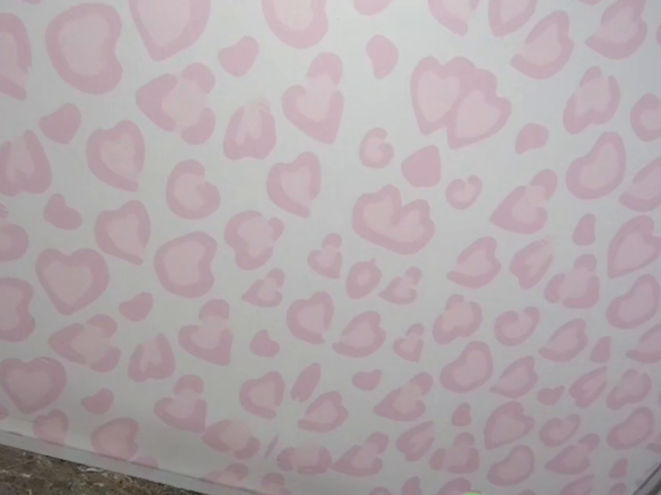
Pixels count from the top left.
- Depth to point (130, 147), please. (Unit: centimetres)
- 49.3cm
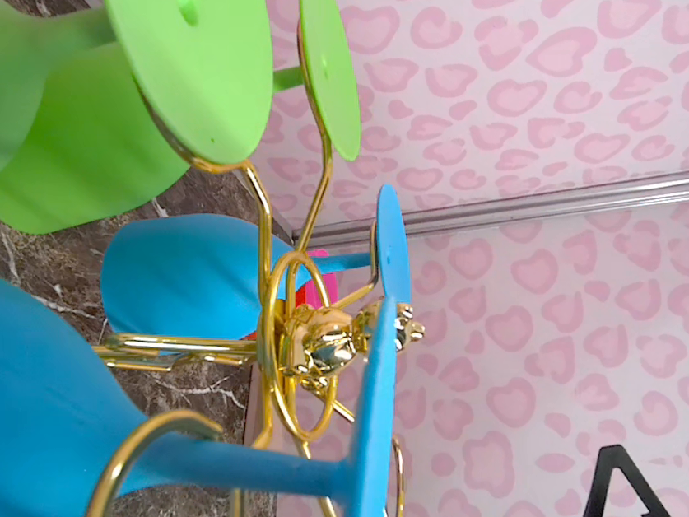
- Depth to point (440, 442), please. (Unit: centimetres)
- 85.8cm
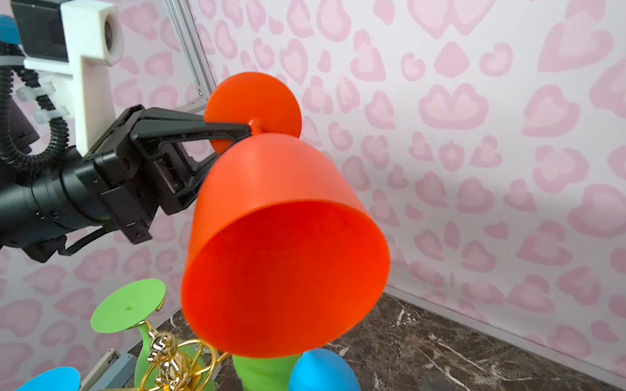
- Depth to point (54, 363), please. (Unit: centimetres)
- 71.2cm
